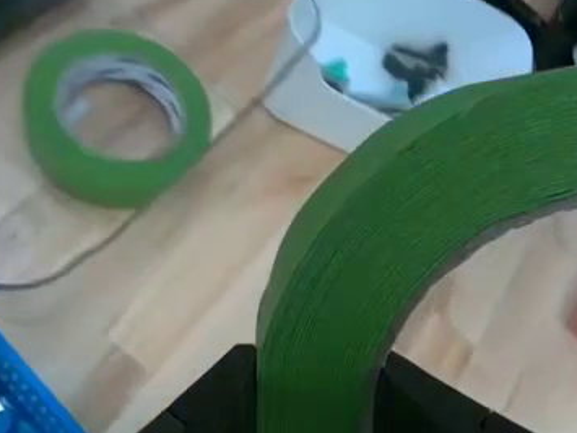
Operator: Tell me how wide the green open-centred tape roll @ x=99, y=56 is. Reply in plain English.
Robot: 11.6 cm
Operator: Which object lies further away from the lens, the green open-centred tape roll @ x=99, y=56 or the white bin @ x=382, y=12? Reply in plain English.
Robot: Looks like the white bin.
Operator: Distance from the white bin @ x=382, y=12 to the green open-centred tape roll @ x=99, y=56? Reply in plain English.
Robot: Roughly 24.1 cm.
